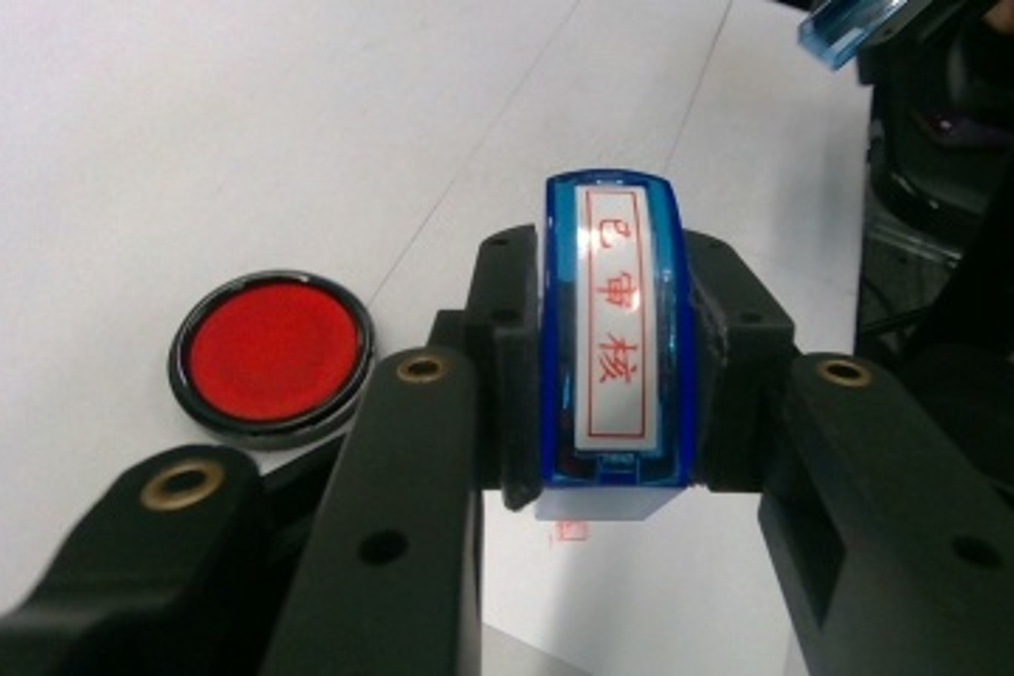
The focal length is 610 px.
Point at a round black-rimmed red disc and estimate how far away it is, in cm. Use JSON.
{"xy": [274, 345], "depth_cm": 21.6}
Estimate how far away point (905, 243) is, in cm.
113.5
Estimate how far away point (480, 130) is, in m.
0.31
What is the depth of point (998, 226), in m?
0.34
